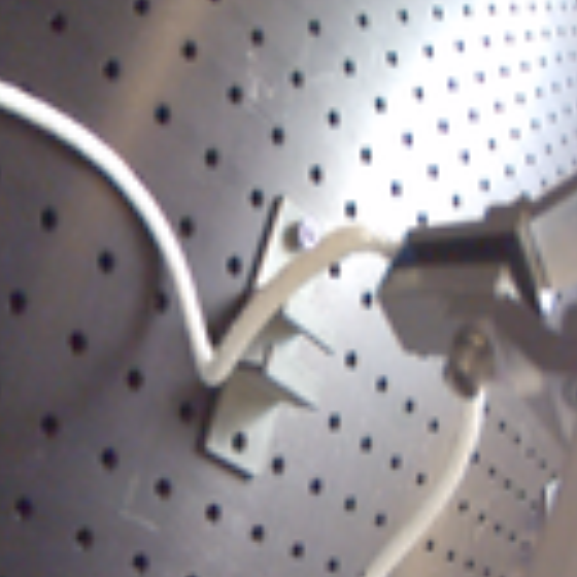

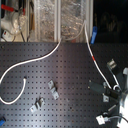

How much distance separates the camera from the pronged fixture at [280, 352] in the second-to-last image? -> 20.3 cm
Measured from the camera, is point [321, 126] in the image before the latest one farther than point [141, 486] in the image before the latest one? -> yep
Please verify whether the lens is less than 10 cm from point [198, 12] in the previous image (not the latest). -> nope
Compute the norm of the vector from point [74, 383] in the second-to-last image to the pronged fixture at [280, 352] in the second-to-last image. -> 7.7 cm
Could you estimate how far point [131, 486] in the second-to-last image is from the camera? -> 19.6 cm
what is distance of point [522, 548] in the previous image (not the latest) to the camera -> 37.4 cm
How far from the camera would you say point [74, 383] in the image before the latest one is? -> 18.4 cm
